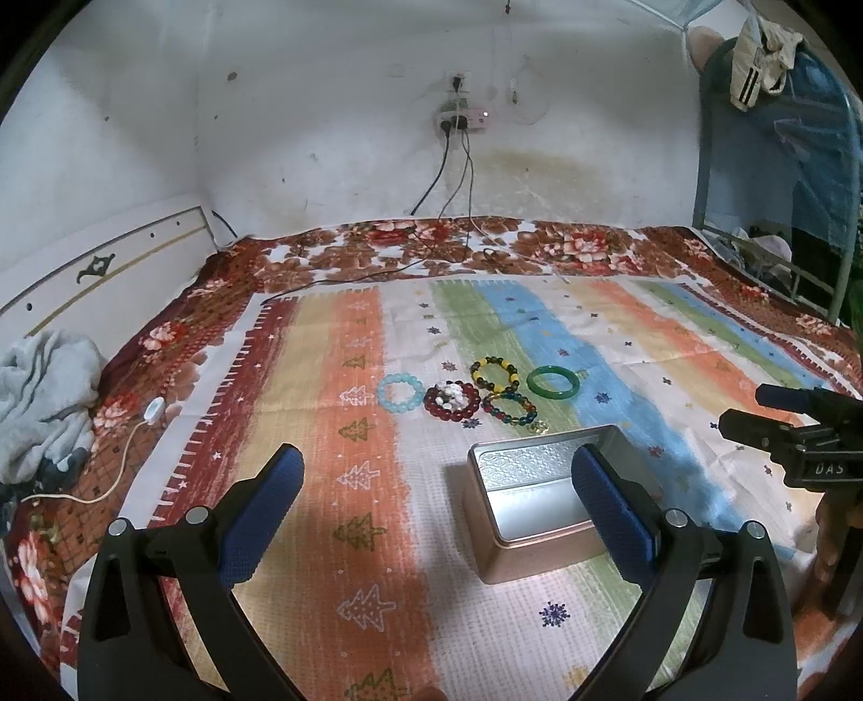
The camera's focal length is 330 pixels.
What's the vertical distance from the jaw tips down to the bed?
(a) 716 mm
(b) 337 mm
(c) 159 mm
(c) 159 mm
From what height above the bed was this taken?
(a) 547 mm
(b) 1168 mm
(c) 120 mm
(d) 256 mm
(d) 256 mm
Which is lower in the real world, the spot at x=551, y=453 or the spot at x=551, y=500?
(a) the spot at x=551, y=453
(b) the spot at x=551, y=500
(b) the spot at x=551, y=500
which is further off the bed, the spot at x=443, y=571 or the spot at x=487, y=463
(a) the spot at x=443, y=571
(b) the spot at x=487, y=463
(b) the spot at x=487, y=463
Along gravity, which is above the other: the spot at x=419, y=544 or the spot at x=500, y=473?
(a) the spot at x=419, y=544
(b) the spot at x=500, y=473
(b) the spot at x=500, y=473
